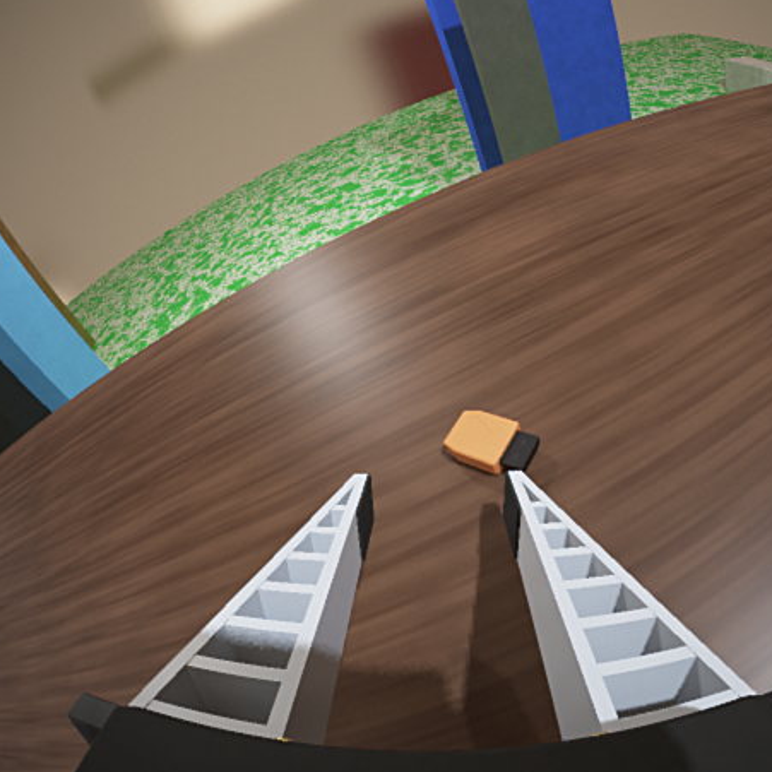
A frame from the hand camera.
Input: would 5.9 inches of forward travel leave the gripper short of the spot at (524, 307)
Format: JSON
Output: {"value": false}
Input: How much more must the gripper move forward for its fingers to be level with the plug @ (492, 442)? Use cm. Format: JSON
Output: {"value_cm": 2.7}
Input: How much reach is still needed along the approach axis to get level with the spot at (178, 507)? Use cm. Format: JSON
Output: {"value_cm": 5.4}
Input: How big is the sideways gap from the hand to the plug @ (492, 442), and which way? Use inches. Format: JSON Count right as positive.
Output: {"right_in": 0.7}
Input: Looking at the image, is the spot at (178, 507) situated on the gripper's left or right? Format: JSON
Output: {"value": "left"}
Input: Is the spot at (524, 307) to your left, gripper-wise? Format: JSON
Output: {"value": false}
